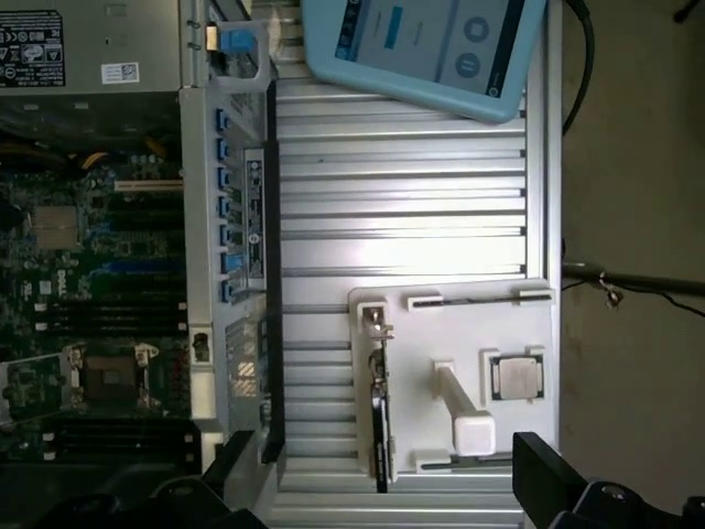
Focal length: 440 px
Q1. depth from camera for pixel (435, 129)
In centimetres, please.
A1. 44.5 cm.

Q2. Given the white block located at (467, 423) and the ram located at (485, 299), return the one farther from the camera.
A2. The ram.

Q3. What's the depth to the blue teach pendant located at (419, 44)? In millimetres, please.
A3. 412 mm.

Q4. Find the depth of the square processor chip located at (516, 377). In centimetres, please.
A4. 43.7 cm.

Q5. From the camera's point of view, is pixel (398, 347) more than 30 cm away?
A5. Yes.

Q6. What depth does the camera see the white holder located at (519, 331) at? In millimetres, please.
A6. 446 mm.

